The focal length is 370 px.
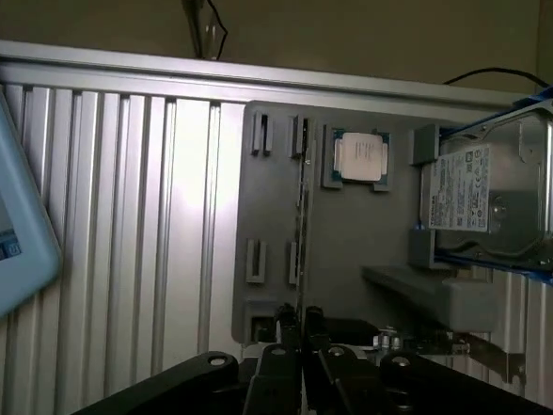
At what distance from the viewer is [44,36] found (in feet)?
3.614

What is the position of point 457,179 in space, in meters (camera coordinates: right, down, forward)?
(0.141, -0.022, 0.290)

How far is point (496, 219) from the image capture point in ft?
0.810

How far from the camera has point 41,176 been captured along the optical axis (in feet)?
1.012

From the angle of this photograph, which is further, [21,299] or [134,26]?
[134,26]

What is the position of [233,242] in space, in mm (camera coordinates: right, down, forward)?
(-38, 31, 330)

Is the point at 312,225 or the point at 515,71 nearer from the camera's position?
the point at 312,225

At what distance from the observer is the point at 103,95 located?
319 mm

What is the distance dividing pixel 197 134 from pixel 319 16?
109.5 cm

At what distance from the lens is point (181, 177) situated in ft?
1.071

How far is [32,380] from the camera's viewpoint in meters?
0.302

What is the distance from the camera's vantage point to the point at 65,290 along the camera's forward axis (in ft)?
1.014

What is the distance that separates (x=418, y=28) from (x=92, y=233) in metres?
1.344

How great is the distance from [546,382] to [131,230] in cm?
43.5

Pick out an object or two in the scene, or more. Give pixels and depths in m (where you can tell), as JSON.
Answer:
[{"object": "hard drive", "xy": [491, 193], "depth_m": 0.252}, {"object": "ram", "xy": [300, 209]}, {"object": "table", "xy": [138, 218], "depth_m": 0.320}, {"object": "green card", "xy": [418, 343], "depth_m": 0.281}, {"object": "holder", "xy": [344, 246], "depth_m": 0.338}]

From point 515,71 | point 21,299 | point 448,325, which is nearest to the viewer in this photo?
point 448,325

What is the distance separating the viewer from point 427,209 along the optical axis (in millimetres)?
330

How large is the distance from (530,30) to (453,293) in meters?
1.577
